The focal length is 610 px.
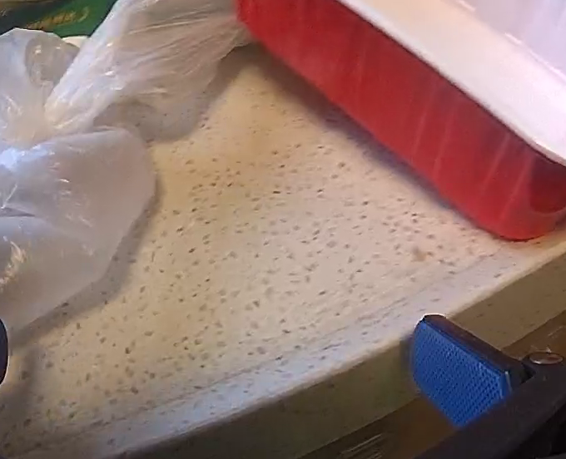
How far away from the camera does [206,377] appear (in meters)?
0.174

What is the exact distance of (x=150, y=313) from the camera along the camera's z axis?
0.621ft

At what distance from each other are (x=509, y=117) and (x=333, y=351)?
81 millimetres

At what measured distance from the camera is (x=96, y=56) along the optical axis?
209mm

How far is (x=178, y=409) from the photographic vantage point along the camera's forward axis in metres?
0.167

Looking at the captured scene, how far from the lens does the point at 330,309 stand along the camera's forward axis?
7.43 inches

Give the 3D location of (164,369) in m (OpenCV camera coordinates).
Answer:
(-0.034, 0.041, 0.177)

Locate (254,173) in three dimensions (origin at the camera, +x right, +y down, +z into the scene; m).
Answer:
(-0.011, -0.021, 0.230)

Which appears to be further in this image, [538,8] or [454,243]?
[538,8]

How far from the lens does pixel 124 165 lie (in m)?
0.199

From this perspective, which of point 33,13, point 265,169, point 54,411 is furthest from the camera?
point 33,13

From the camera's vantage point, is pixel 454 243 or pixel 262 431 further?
pixel 454 243

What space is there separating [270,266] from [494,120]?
0.275 feet

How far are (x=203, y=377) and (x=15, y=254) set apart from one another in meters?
0.065

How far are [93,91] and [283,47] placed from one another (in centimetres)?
7.2

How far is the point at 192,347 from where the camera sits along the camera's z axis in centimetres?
18.1

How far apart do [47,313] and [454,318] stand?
128 millimetres

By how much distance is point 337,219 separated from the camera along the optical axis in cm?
21.3

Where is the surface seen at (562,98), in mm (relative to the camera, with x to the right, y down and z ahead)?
(120, -52, 241)

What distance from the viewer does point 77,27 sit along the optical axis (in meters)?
0.266

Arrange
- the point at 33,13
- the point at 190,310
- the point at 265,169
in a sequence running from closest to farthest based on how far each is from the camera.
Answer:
the point at 190,310 → the point at 265,169 → the point at 33,13

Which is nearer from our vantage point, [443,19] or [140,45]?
[140,45]

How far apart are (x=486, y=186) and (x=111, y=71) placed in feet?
0.438
